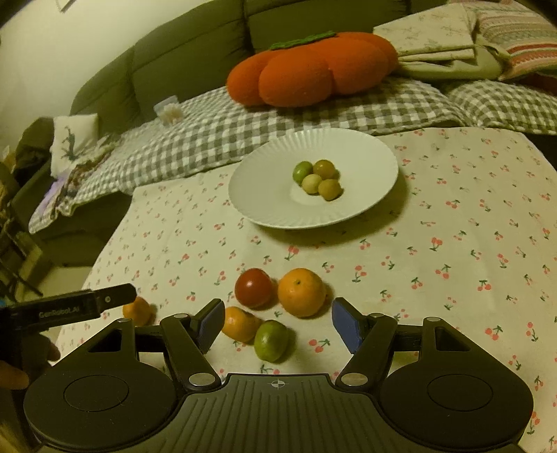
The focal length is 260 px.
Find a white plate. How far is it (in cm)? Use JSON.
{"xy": [264, 191], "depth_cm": 33.4}
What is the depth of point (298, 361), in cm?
19.6
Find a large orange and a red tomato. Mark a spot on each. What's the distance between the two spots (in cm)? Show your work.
Large orange: pixel (302, 291), depth ≈ 20.8 cm
Red tomato: pixel (254, 288), depth ≈ 23.1 cm
Difference across the image ≈ 4.2 cm
Depth difference = 23.1 − 20.8 = 2.3 cm
Total distance = √(difference across the image² + depth difference²) = √(4.2² + 2.3²) = 4.8 cm
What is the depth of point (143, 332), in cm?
8.1
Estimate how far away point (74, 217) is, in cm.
68.9
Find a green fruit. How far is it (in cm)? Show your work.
Pixel: (271, 335)
Edges: (255, 334), (286, 349)
Apparent span = √((286 − 255)² + (349 − 334)²) = 34 px
Real span ≈ 2.7 cm
Distance from the camera = focal length × real span ÷ apparent span = 260 × 2.7 ÷ 34 = 20.6 cm
